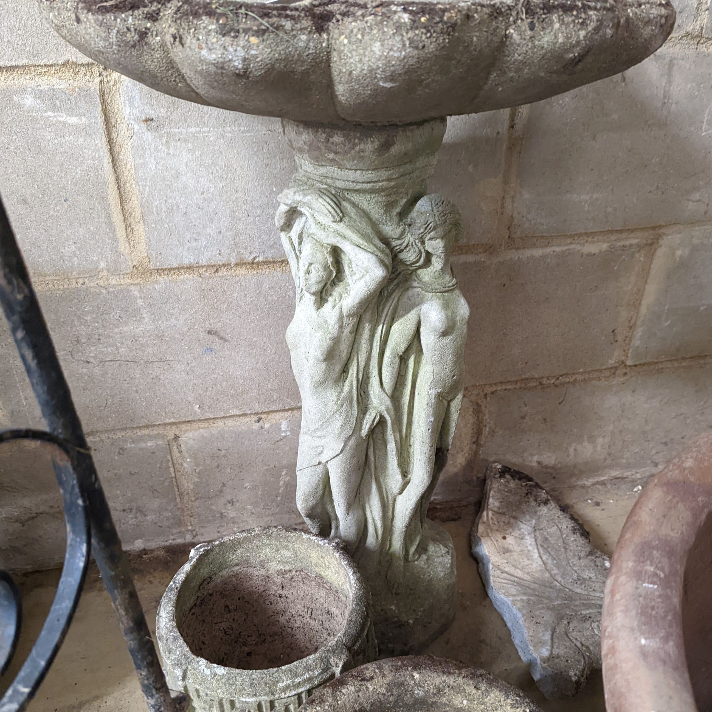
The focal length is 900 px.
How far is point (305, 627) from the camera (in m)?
1.107
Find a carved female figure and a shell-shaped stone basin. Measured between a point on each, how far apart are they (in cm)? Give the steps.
Carved female figure: at (332, 349), depth ≈ 95.5 cm
Shell-shaped stone basin: at (360, 42), depth ≈ 66.9 cm
Offset across the image ≈ 19.8 cm
Depth offset = 95.5 - 66.9 = 28.6 cm
Straight-line distance = √(offset across the image² + depth offset²) = √(19.8² + 28.6²) = 34.8 cm
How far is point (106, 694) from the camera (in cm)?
118.3
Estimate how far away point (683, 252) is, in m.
1.296
